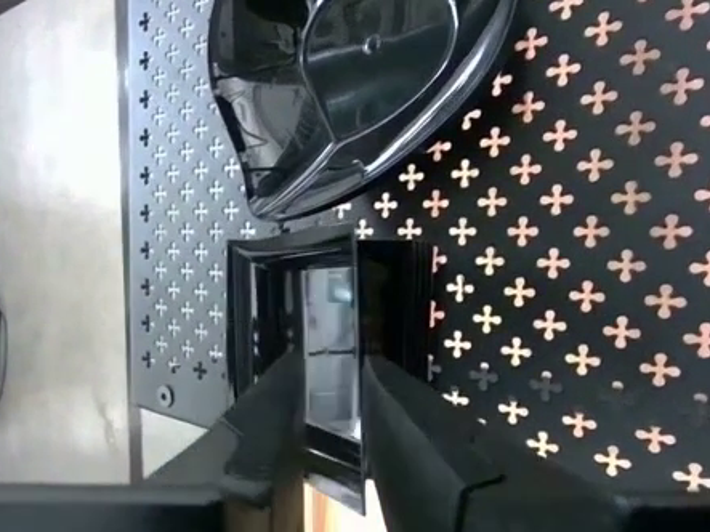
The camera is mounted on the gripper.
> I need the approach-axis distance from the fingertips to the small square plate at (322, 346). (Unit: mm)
Moving straight along its axis, the tool tip reaches the level of the small square plate at (322, 346) after 40 millimetres.
